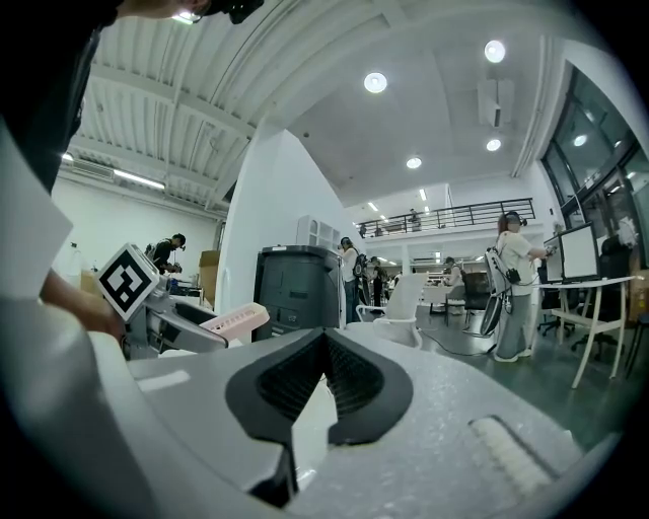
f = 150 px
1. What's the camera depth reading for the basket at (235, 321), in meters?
0.22 m
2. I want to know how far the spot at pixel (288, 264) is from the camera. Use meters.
1.03 m
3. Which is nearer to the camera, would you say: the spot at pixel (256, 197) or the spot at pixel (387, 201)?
The spot at pixel (256, 197)
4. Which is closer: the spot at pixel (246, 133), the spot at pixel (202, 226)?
The spot at pixel (246, 133)
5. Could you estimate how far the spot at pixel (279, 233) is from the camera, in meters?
2.26 m
